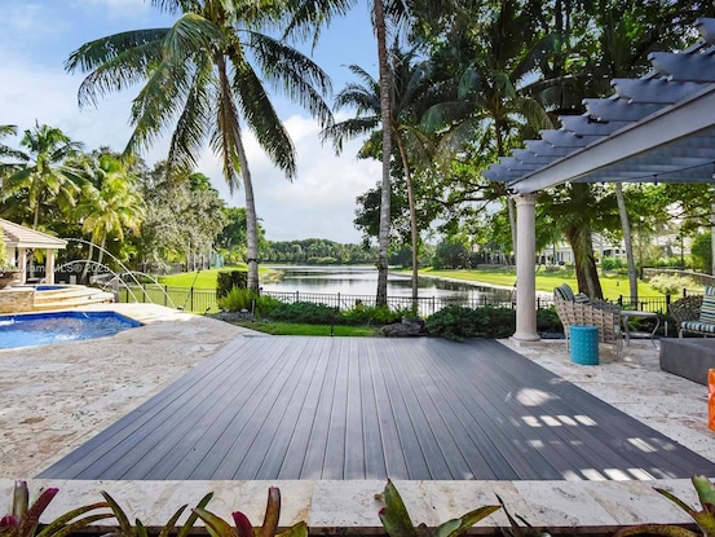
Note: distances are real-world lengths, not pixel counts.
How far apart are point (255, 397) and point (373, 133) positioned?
455 inches

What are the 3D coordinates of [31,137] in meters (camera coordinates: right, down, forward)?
(-19.50, -7.81, 24.09)

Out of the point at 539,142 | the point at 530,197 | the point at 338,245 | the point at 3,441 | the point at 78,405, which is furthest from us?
the point at 338,245

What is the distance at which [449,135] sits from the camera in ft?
37.2

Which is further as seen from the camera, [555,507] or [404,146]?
[404,146]

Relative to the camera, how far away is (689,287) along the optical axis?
16742mm

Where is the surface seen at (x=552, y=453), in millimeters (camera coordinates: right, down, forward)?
(1536, 1455, 3157)

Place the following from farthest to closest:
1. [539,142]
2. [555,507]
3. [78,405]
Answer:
[539,142] → [78,405] → [555,507]

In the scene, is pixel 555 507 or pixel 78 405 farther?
pixel 78 405

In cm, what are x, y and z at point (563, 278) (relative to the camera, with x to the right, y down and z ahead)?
(1682, 85, 3285)

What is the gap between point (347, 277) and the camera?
38.3m

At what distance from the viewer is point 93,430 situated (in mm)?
3644

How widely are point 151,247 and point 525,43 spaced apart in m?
24.0

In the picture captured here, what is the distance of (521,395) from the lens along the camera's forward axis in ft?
15.1

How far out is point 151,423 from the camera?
3797 millimetres

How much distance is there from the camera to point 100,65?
9.96m

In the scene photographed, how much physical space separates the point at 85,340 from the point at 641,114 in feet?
32.1

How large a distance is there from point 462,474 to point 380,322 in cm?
702

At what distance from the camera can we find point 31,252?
24096mm

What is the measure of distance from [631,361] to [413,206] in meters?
8.90

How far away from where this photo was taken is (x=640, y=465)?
2.96 m

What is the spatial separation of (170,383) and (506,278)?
35286mm

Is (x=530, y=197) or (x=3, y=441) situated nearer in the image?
(x=3, y=441)
